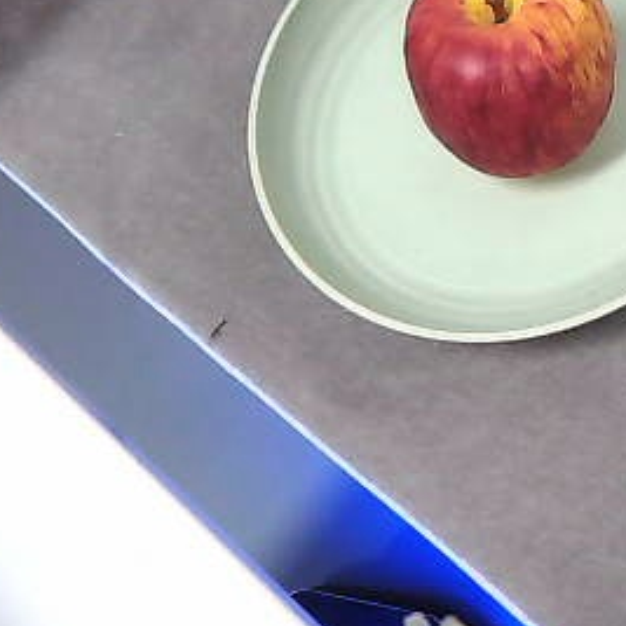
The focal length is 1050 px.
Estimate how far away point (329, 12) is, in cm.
43.2
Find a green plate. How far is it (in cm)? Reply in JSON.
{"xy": [427, 245], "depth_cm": 40.2}
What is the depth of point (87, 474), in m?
0.411
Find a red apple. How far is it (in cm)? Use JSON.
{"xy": [512, 57], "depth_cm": 33.7}
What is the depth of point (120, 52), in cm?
46.9
